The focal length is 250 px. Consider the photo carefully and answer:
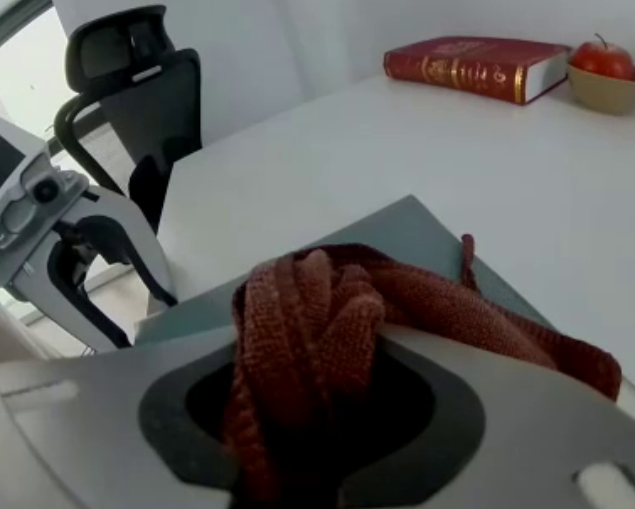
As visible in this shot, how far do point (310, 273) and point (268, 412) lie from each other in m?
0.048

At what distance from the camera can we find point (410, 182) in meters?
0.196

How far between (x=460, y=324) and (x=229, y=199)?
9.37 inches

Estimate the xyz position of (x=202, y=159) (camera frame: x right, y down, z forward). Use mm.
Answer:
(-186, -146, 368)

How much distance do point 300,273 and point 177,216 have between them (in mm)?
236

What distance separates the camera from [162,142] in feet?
2.501

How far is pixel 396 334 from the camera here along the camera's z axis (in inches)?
3.56

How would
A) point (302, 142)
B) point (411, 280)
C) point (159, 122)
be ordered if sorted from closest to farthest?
point (411, 280) → point (302, 142) → point (159, 122)

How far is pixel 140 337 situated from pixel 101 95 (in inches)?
25.42

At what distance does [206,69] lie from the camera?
0.999 m

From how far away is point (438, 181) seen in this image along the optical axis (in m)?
0.187

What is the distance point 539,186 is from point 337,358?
191 millimetres

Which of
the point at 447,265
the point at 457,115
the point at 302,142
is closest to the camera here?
the point at 447,265

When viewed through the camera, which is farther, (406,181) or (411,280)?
(406,181)

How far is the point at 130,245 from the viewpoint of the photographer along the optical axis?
16.1cm

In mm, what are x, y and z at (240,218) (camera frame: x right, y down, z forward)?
(-72, -32, 231)

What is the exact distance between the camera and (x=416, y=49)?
33.2cm

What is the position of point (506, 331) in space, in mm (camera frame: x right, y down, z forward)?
(78, 35, 94)

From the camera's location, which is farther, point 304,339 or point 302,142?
point 302,142

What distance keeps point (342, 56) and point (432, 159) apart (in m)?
0.827

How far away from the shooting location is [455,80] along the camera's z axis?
277 millimetres

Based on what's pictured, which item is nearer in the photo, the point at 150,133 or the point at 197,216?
the point at 197,216

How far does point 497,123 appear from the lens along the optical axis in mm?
214
